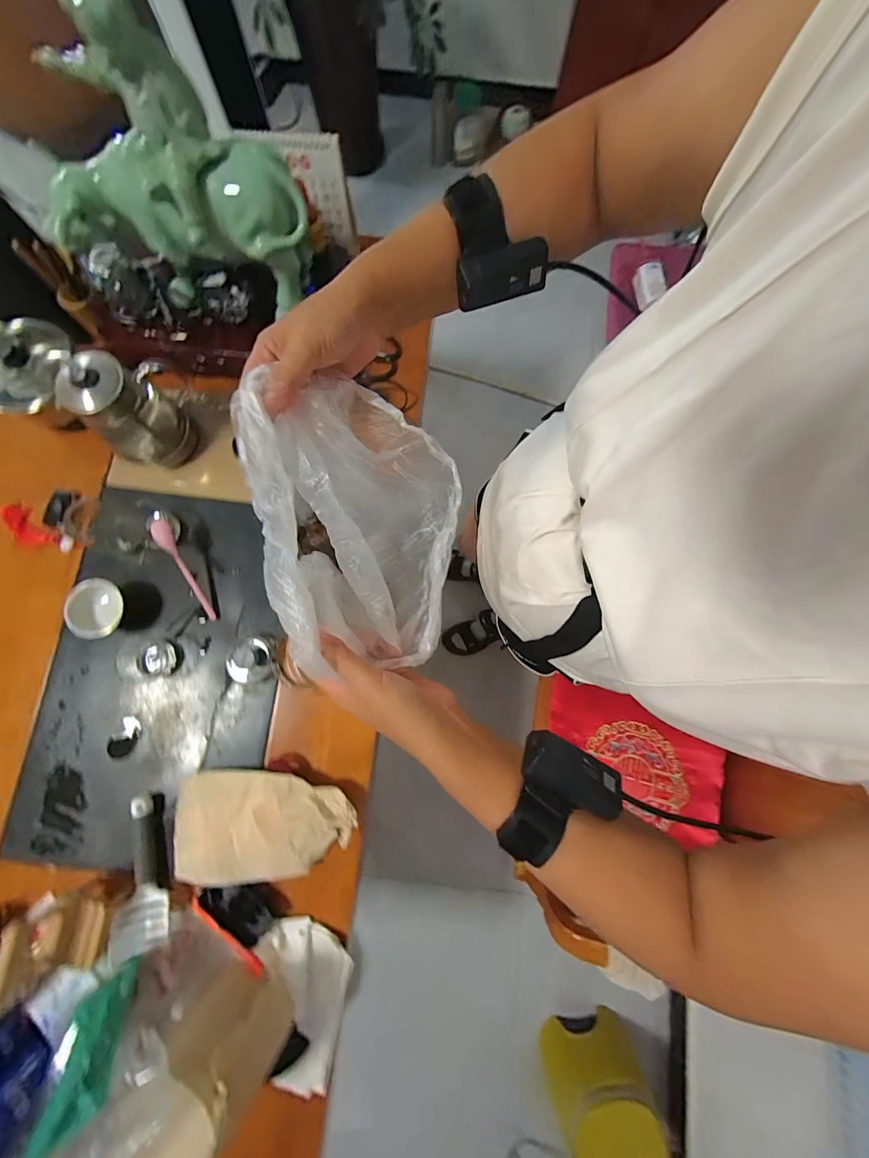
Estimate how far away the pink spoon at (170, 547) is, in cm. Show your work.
Edge pixels: (157, 512), (212, 621)
True size across the line of sight ≈ 20.4 cm
Size in the image = √((212 - 157)² + (621 - 512)²) = 122 px
Focal length ≈ 380 px
Depth = focal length · true size / size in the image = 380 · 20.4 / 122 = 63.5 cm
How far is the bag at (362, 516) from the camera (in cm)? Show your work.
Edge pixels: (332, 376), (393, 669)
True size across the line of sight ≈ 25.4 cm
Size in the image = √((393 - 332)² + (669 - 376)²) = 299 px
Depth = focal length · true size / size in the image = 380 · 25.4 / 299 = 32.3 cm
